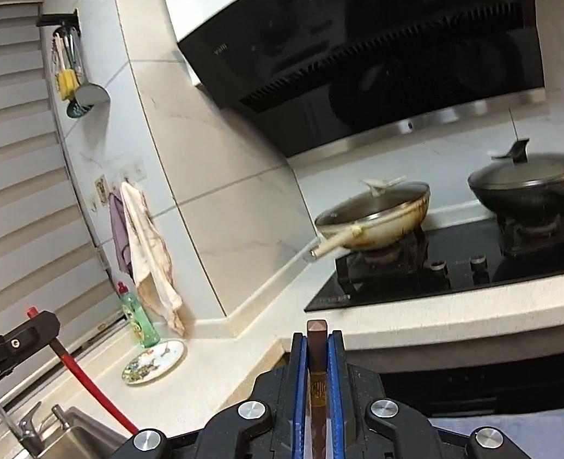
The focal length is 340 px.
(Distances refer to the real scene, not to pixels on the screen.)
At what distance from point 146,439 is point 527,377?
70.6 centimetres

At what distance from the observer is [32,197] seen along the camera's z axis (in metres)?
0.860

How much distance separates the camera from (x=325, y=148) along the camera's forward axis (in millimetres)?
1098

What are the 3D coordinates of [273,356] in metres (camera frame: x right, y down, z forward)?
(-0.022, 0.276, 0.706)

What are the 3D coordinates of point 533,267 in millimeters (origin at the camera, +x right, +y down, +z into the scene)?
(513, 67, 551)

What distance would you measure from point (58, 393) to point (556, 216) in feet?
4.632

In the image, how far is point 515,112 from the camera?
806 mm

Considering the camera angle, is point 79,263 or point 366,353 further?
point 79,263

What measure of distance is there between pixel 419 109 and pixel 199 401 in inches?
36.99

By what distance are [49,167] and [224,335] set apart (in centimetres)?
80.3

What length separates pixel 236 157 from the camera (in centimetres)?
99.0

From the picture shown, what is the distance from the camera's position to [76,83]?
738mm

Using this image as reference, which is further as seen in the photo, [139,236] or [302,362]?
[139,236]

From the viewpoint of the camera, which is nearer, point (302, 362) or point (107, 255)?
point (302, 362)

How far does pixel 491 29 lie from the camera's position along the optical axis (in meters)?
0.618

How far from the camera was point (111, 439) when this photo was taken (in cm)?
53.8

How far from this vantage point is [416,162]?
1023mm
